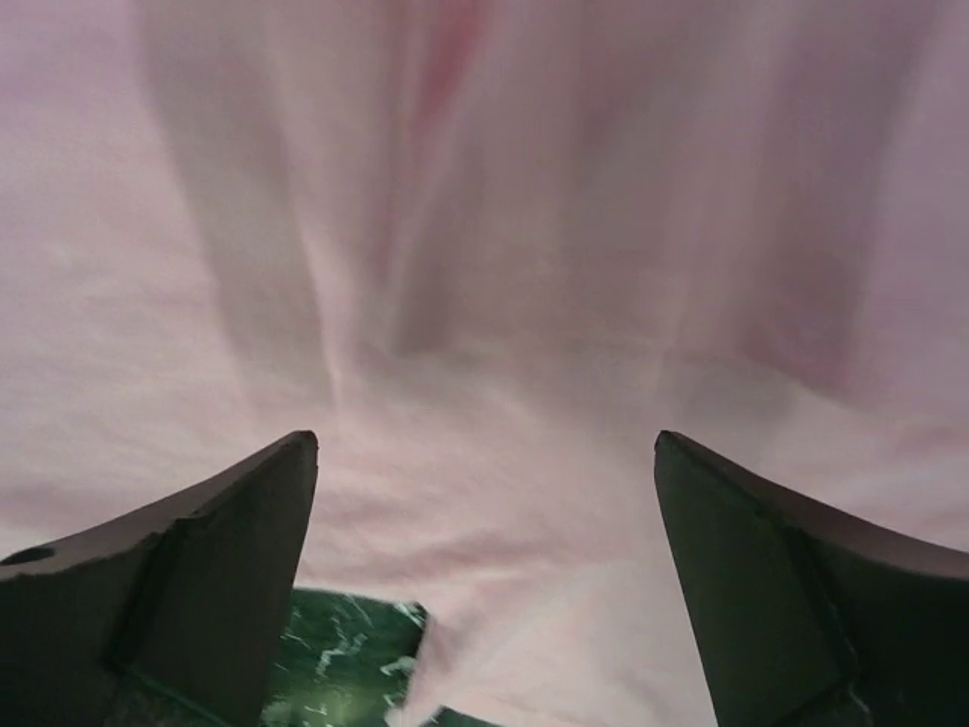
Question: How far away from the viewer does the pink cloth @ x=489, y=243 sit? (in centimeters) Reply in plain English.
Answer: The pink cloth is at a depth of 13.1cm.

